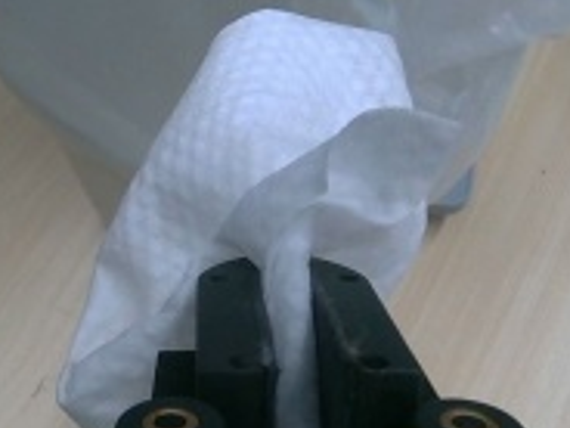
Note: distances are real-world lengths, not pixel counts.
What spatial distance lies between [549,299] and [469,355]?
55mm

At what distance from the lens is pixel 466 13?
0.18m

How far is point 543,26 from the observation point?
179mm

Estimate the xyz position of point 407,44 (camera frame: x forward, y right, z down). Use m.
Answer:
(0.185, 0.031, -0.044)

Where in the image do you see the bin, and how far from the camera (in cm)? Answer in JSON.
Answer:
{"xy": [153, 4], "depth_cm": 19.2}

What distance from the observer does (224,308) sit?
0.294ft

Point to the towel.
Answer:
(274, 159)

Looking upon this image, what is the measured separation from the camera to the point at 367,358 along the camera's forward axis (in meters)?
0.08

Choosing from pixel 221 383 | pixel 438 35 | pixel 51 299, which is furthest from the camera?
pixel 51 299

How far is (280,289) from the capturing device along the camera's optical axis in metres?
0.10

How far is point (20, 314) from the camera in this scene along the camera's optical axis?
0.36m

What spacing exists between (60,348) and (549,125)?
1.036 feet

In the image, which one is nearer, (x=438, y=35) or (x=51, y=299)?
(x=438, y=35)

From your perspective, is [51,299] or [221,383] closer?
[221,383]

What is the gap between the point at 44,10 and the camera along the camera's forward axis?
0.20 meters

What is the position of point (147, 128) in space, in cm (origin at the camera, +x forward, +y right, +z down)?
(23.0, -4.8, -2.9)

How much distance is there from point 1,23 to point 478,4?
0.462 feet

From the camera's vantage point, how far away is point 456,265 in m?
0.38
